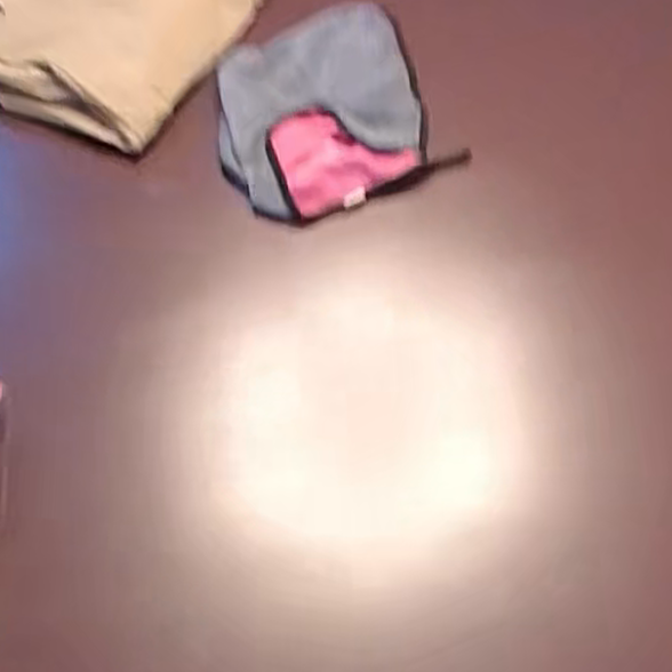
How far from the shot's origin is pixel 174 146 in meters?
0.787

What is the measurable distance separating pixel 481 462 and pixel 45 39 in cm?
57.6

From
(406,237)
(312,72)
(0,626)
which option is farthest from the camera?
(312,72)

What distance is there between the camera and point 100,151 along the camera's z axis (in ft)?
2.592

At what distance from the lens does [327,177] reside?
0.749 m

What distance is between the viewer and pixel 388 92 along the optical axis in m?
0.837

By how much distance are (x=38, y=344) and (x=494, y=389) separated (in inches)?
14.20

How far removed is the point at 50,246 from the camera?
74.5 centimetres

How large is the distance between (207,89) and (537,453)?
43.5 cm

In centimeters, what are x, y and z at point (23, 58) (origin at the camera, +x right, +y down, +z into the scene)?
(-29.1, -25.8, 79.0)

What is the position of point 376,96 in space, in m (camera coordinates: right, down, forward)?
(0.038, -0.228, 0.832)

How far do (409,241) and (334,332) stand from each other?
11.2 centimetres

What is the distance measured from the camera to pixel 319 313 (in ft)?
2.277

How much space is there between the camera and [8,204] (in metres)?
0.778

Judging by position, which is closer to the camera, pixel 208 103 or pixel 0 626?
pixel 0 626

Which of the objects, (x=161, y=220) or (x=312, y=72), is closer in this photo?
(x=161, y=220)

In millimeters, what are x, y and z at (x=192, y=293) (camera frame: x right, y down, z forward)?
(-116, -35, 701)

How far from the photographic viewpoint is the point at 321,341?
0.684 meters

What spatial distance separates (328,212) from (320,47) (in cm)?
23.2

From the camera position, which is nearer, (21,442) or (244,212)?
(21,442)

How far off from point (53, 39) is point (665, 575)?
72.0cm

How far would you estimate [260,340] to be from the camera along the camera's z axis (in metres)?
0.680

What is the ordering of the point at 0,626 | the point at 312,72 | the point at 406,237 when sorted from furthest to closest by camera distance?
1. the point at 312,72
2. the point at 406,237
3. the point at 0,626
